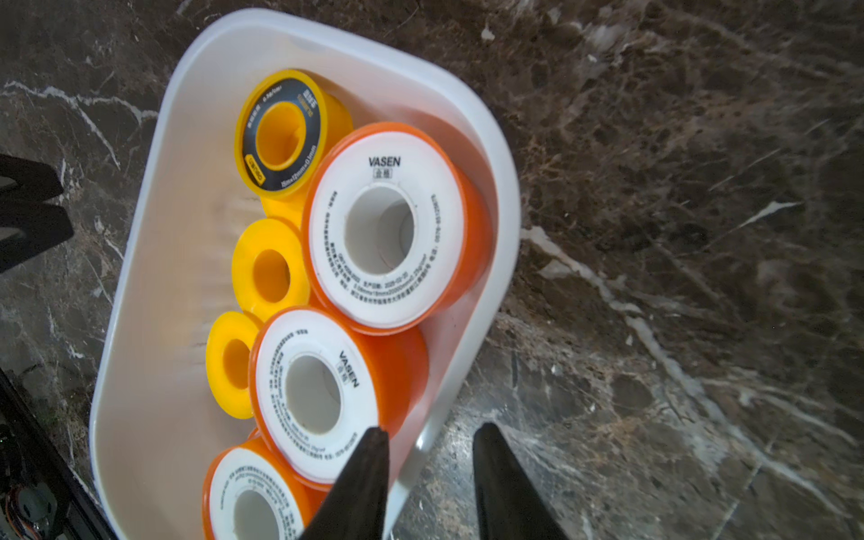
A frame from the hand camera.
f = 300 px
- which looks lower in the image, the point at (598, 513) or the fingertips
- the point at (598, 513)
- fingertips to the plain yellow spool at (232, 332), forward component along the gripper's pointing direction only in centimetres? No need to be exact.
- 8 cm
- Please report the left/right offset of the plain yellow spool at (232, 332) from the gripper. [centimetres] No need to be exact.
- left by 11 cm
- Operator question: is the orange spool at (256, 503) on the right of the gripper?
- no
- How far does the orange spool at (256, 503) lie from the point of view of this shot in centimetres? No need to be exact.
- 14 cm
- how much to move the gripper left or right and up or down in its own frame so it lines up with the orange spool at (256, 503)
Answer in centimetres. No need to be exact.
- left by 8 cm, down by 7 cm
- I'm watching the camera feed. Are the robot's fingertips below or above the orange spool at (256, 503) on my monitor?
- above
